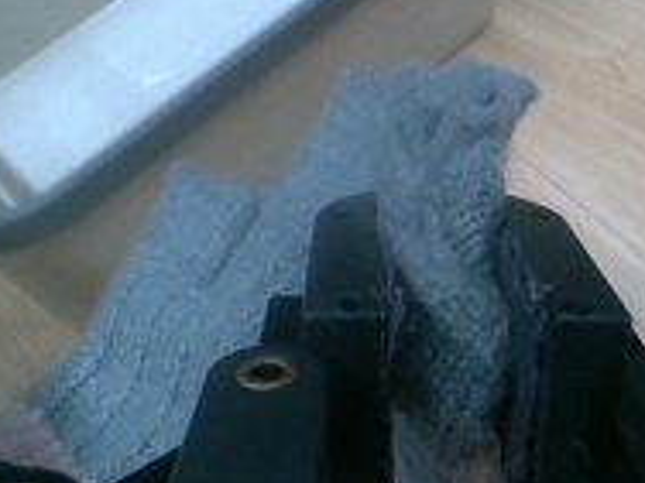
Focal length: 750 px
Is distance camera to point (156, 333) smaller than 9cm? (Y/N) N
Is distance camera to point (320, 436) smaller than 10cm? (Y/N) Y
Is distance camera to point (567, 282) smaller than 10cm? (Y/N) Y
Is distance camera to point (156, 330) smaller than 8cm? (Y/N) N
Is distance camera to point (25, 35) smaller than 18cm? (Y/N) N
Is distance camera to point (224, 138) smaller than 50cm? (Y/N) Y
